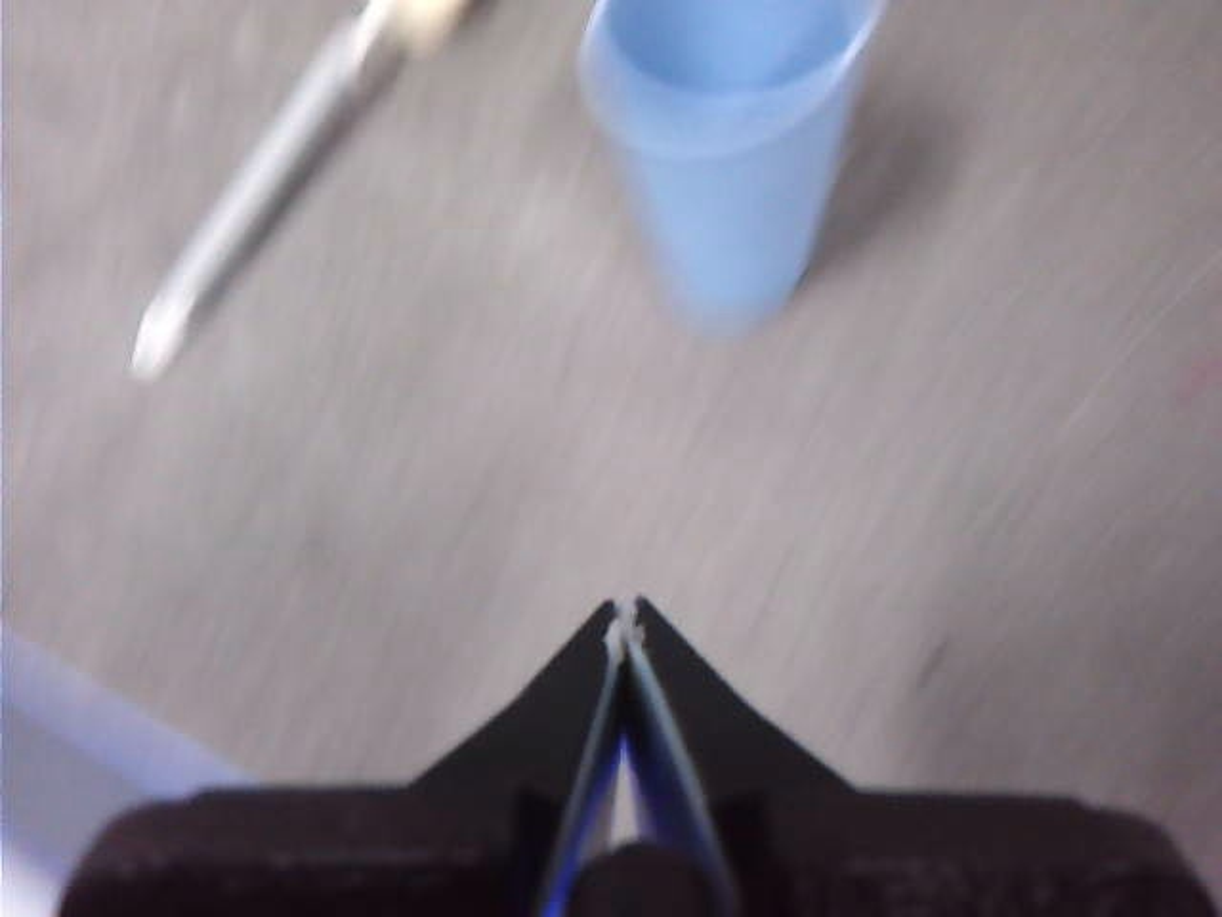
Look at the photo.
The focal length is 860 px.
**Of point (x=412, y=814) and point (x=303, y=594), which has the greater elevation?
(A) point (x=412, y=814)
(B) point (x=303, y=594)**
A

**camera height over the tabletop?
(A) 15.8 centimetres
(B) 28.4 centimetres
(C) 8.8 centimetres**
B

